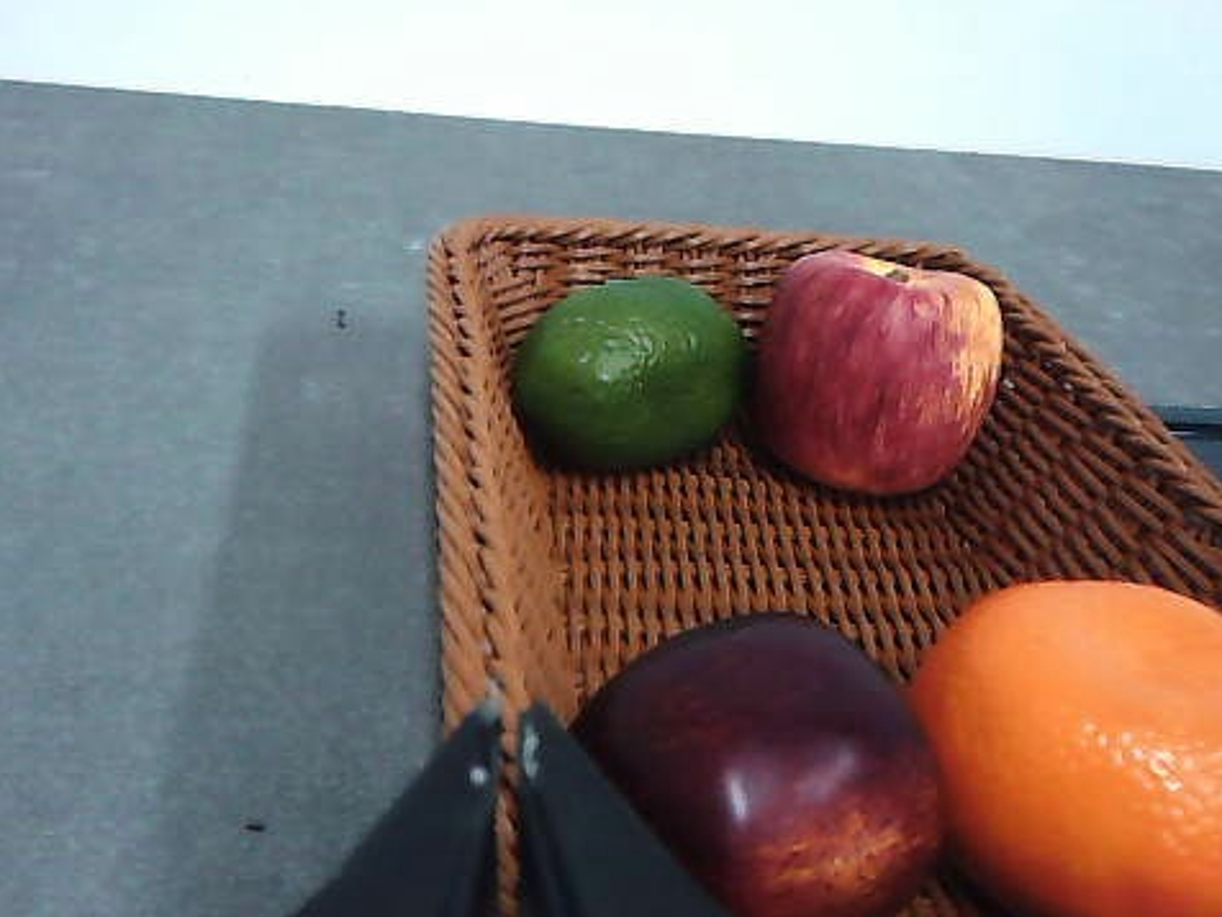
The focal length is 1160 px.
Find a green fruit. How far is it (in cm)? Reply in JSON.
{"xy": [630, 373], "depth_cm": 33.5}
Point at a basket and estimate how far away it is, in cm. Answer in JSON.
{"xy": [743, 545], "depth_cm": 34.3}
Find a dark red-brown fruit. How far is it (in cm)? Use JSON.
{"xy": [771, 774], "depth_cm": 19.5}
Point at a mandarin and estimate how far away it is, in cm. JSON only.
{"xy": [1112, 761], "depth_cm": 20.6}
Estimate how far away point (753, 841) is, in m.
0.191
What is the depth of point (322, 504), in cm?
35.9
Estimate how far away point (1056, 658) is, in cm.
22.3
